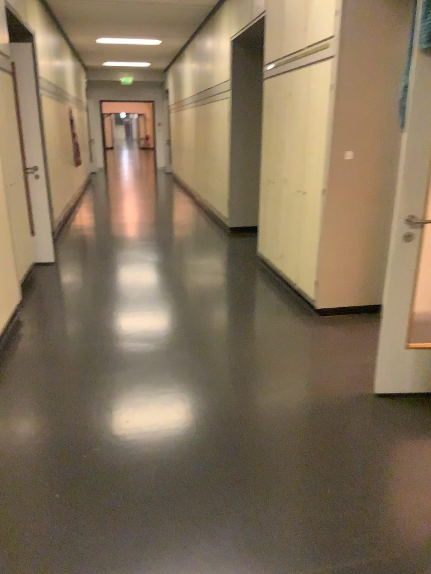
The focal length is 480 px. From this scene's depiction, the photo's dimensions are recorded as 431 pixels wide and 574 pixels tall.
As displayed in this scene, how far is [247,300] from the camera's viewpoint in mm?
4023

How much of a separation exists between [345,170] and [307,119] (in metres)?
0.55

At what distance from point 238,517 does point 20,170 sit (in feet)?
11.8

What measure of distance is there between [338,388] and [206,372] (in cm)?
77

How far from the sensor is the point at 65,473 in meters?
2.03

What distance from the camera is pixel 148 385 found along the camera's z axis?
8.93 ft

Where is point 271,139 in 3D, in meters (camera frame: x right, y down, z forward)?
(0.54, -1.35, 4.55)

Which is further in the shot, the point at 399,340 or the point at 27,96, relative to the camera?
the point at 27,96

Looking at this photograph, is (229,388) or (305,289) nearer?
(229,388)

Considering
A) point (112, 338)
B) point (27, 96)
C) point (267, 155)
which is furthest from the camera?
point (267, 155)

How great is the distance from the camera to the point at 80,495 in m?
1.90

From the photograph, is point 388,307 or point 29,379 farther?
point 29,379

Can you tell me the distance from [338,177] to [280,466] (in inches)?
83.5

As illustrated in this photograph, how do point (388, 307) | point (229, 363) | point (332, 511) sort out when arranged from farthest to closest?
point (229, 363) → point (388, 307) → point (332, 511)

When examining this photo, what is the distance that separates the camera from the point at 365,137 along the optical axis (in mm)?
3350

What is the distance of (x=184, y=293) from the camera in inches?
165

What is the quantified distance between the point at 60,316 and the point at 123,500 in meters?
2.06

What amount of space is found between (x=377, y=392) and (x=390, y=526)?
3.05ft

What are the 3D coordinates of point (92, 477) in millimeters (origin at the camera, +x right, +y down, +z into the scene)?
(-514, 826, 2002)

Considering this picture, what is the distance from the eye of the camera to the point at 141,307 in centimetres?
389

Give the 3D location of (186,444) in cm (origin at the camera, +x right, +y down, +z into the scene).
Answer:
(-13, 76, 222)

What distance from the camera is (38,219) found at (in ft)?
15.1

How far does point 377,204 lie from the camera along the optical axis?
3.55 m
